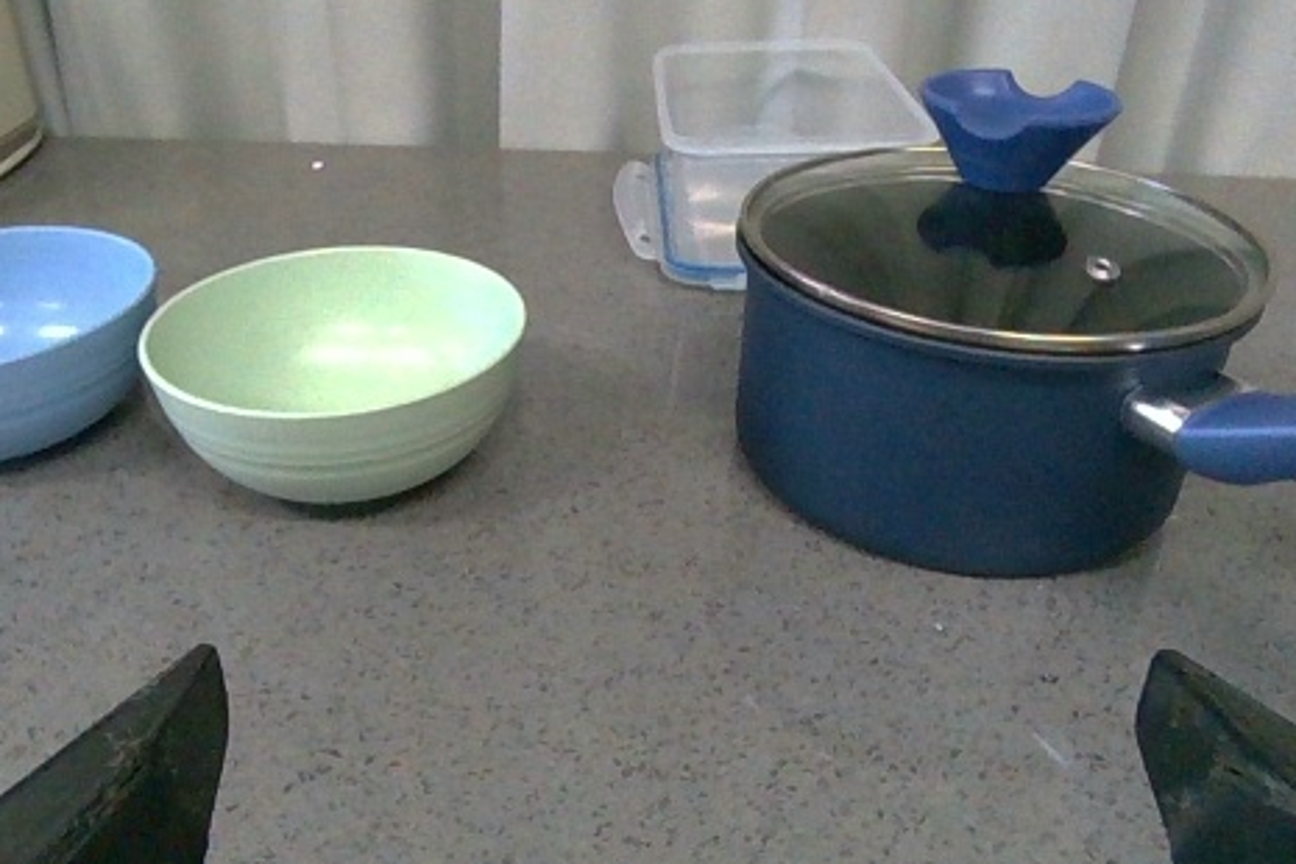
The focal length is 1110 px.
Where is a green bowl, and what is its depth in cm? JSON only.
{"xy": [330, 374], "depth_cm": 43.8}
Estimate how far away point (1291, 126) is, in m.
0.696
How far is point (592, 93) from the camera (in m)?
0.722
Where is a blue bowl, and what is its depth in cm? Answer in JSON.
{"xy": [20, 360], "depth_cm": 36.5}
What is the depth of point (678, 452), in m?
0.416
